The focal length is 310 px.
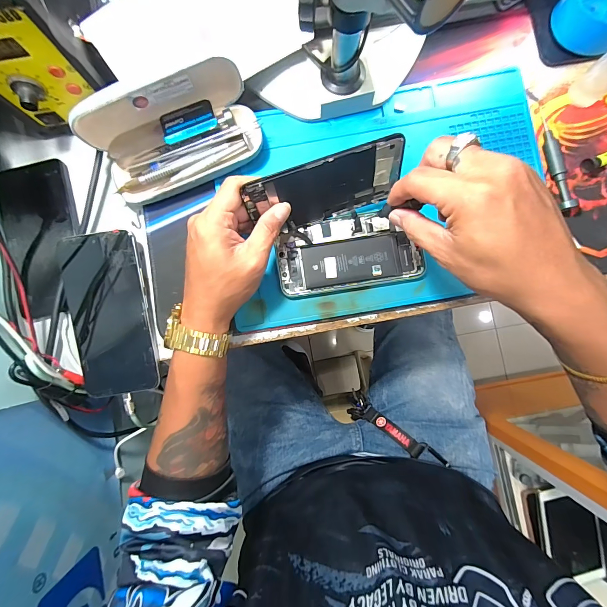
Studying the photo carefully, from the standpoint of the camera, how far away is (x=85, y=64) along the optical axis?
276 millimetres

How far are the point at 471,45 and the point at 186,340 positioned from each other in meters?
0.42

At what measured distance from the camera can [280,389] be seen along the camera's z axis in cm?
53.2

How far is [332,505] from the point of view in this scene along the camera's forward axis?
14.10 inches

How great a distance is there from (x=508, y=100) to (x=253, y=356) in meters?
0.48

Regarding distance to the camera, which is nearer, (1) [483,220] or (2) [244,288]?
(1) [483,220]

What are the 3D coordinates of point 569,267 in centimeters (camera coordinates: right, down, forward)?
(16.1, -2.2, 19.1)

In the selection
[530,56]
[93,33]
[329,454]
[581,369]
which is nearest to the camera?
[581,369]

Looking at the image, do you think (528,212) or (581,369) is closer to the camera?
(528,212)

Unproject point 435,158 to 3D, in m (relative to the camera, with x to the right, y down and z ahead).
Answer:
(0.092, -0.101, 0.220)

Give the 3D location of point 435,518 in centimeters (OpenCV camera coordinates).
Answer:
(13.7, 22.2, 32.5)

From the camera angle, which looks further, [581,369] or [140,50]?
[140,50]

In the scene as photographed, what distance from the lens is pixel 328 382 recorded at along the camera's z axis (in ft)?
3.40

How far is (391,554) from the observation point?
28.4cm

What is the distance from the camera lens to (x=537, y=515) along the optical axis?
655 mm

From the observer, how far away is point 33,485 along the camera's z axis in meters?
0.32

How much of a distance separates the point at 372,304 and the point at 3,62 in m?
0.39

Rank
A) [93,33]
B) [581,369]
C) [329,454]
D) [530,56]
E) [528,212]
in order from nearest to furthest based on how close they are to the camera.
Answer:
[528,212], [581,369], [93,33], [530,56], [329,454]

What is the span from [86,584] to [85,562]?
2.4cm

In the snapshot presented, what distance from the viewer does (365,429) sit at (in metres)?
0.48

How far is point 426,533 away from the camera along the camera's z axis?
1.014ft

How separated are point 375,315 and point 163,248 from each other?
24.5 cm

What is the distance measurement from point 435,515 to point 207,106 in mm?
484
